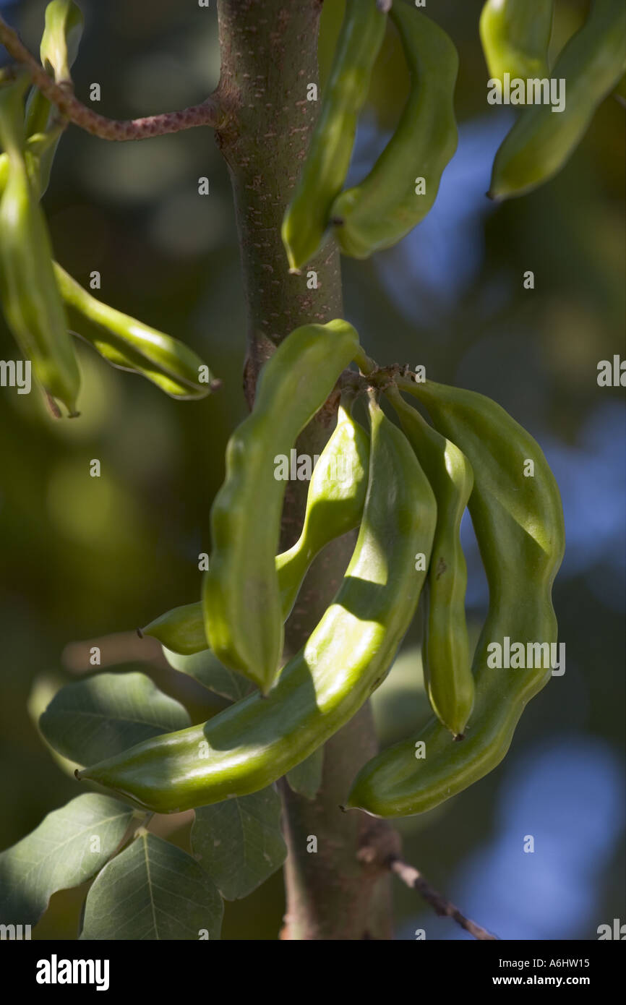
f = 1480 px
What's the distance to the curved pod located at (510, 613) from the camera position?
0.387 m, roughly.
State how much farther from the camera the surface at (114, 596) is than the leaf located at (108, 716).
My estimate is 0.163 m.
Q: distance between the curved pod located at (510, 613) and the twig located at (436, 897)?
The distance is about 0.136 m.
